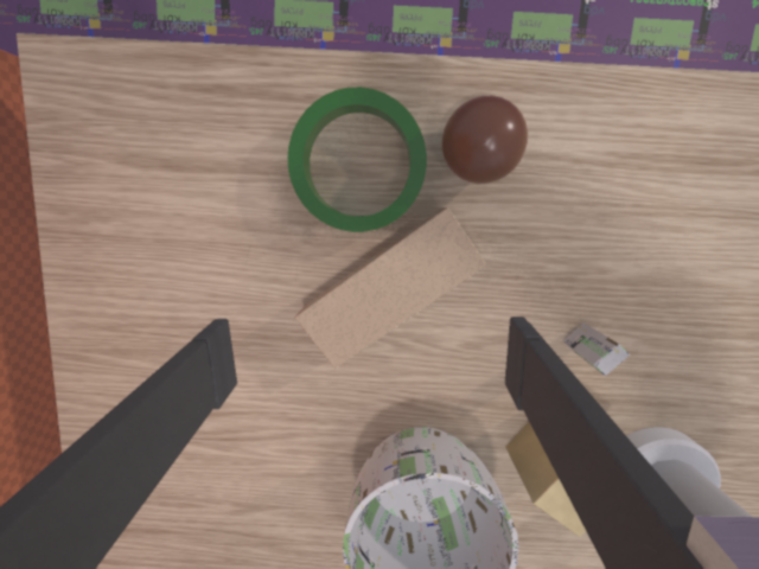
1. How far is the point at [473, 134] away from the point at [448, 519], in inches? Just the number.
12.5
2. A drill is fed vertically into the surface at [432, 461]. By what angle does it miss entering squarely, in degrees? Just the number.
89
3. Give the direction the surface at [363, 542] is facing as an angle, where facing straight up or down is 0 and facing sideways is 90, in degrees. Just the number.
84
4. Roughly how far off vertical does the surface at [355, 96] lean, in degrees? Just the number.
90
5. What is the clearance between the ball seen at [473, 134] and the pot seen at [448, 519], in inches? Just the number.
7.5
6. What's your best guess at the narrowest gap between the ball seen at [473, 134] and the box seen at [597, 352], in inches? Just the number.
5.4
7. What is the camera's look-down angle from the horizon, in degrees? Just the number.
79
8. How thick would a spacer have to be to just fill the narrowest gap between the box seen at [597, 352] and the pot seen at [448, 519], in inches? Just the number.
4.3
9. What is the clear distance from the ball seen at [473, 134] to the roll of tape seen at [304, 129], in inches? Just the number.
0.4
